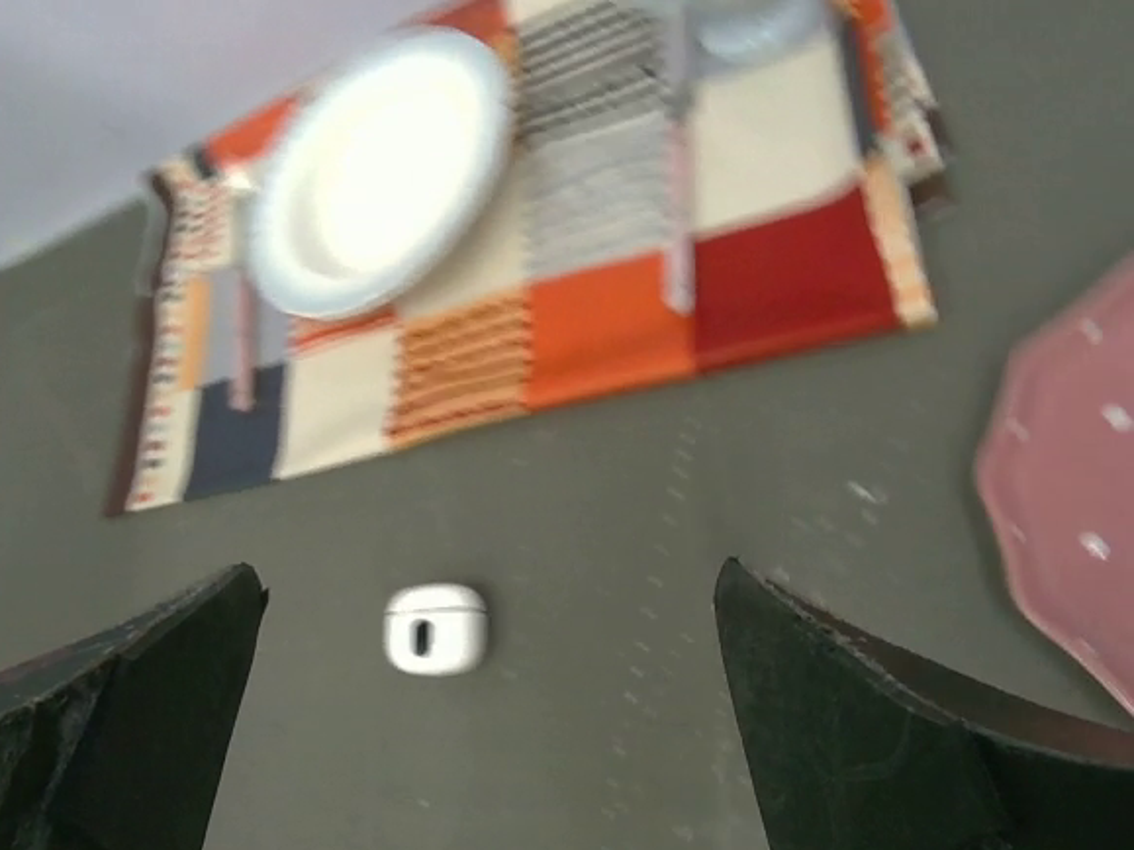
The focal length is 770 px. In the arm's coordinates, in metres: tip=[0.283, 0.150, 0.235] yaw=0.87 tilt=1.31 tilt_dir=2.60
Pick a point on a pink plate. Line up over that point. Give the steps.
Pink plate: at (1058, 449)
Spot straight below the gripper: (746, 698)
Error right in the image ~ 0.131 m
Error up in the image ~ 0.083 m
Image right, in the arm's axes = (cos(yaw), sin(yaw)) = (cos(0.87), sin(0.87)) = (0.645, 0.764)
Image up, in the arm's axes = (-sin(yaw), cos(yaw)) = (-0.764, 0.645)
Move = error right * image right + error up * image up = 0.131 * (0.645, 0.764) + 0.083 * (-0.764, 0.645) = (0.021, 0.154) m
New position = tip + move = (0.283, 0.150) + (0.021, 0.154) = (0.304, 0.304) m
Length of the move = sqrt(0.021**2 + 0.154**2) = 0.155 m
Lined up to begin with (within 0.02 m)? 0.155 >= 0.02, so no
